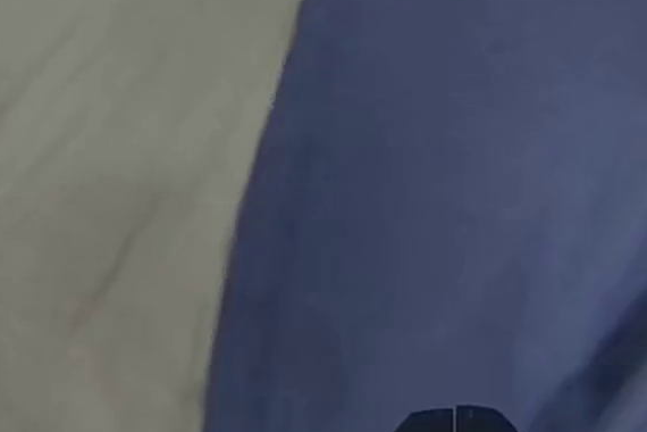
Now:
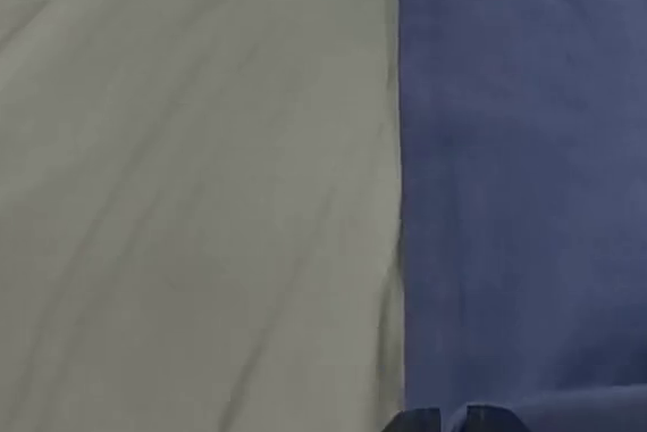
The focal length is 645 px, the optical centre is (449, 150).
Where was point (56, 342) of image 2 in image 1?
out of view
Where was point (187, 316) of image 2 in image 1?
[15, 288]
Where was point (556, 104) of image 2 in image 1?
[424, 90]
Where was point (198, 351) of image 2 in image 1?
[20, 326]
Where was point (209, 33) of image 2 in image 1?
out of view
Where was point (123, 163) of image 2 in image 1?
out of view
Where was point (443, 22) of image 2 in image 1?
out of view
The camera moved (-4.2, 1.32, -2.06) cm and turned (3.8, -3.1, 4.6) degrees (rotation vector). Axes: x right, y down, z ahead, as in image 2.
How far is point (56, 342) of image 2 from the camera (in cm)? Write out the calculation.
Match in image 1: out of view, so can't triangulate
Depth by eye ≈ 20.5 cm
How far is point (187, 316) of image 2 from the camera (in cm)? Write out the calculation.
Match in image 1: (15, 288)
Lens distortion: too large to triangulate
Depth by eye ≈ 21.2 cm
